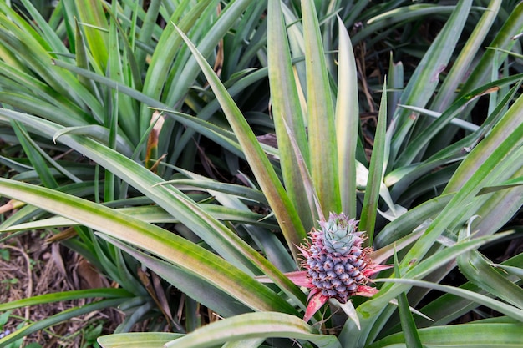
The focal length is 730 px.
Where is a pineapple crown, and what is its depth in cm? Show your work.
Location: (340, 234)
Opposite edges: (328, 216), (352, 249)
Span in the image = √((352 − 328)² + (249 − 216)²) = 41 px
Actual span ≈ 6.0 cm
Distance = focal length × actual span / span in the image = 730 × 6.0 / 41 = 106.8 cm
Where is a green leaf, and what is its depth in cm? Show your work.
Location: (256, 158)
Opposite edges: (175, 27), (296, 259)
Span in the image = √((296 − 175)² + (259 − 27)²) = 262 px
Actual span ≈ 44.1 cm
Distance = focal length × actual span / span in the image = 730 × 44.1 / 262 = 122.9 cm
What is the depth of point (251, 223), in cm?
134.9
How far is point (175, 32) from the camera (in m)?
1.49
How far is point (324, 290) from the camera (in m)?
1.11
